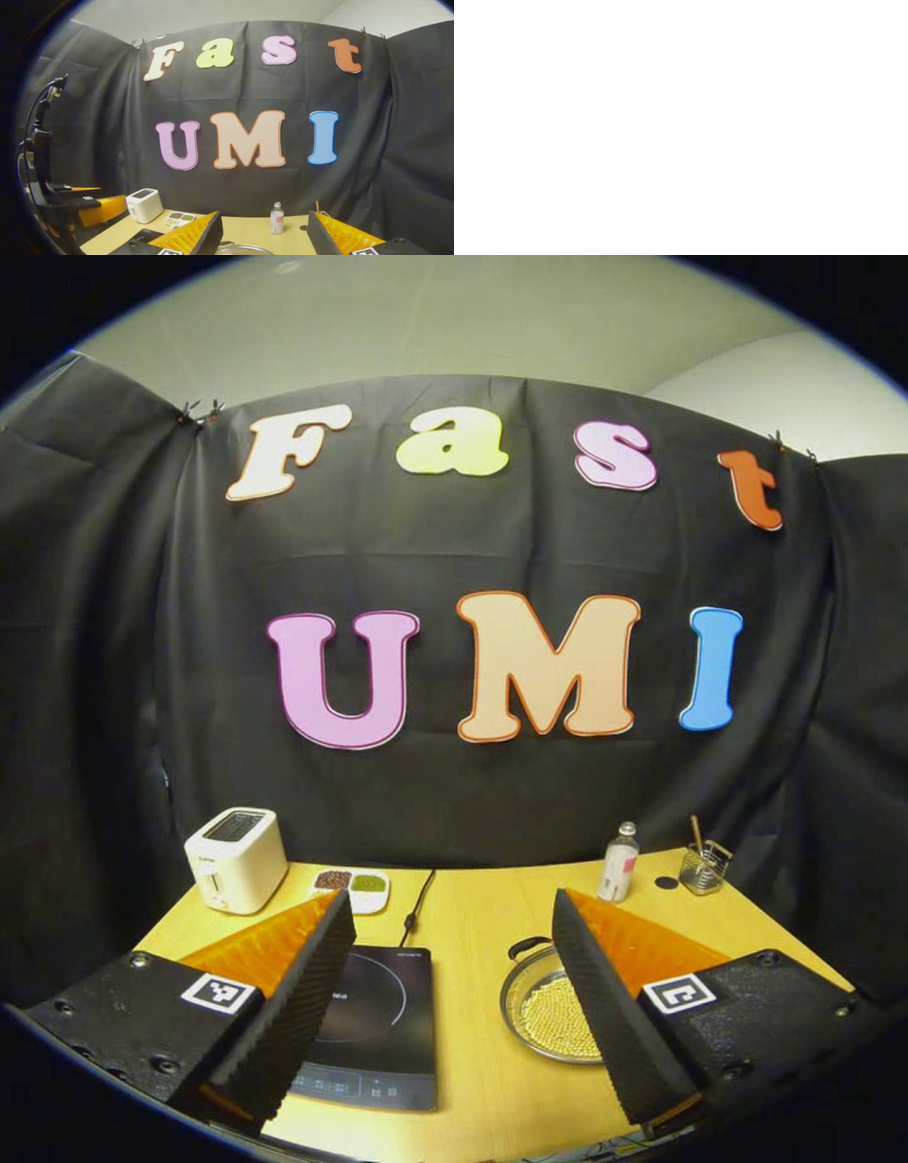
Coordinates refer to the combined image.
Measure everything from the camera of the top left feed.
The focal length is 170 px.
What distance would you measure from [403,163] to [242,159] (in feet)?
2.919

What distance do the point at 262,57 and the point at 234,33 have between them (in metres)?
0.253

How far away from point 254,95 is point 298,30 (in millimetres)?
599

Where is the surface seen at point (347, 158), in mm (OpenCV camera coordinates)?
(631, 175, 713)

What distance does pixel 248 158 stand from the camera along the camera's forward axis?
0.812 metres

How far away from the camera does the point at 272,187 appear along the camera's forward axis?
785 mm

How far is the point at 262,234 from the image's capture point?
0.539 meters

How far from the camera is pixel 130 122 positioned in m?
0.870

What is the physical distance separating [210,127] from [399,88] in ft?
3.755

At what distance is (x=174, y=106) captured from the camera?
0.840 m

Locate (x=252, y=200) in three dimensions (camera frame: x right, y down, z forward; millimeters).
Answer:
(120, 435, 799)

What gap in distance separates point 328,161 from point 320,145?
0.351 feet

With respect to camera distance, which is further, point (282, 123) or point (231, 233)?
point (282, 123)

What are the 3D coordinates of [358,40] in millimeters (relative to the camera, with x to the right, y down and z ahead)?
(833, -745, 743)

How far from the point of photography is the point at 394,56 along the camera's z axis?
597 millimetres

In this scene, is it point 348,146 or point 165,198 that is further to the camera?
point 165,198

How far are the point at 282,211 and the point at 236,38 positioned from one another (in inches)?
40.63

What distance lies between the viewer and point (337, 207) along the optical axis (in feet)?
2.312

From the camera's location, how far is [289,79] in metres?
0.822

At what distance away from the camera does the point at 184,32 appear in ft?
2.710

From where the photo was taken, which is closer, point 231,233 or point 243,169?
point 231,233
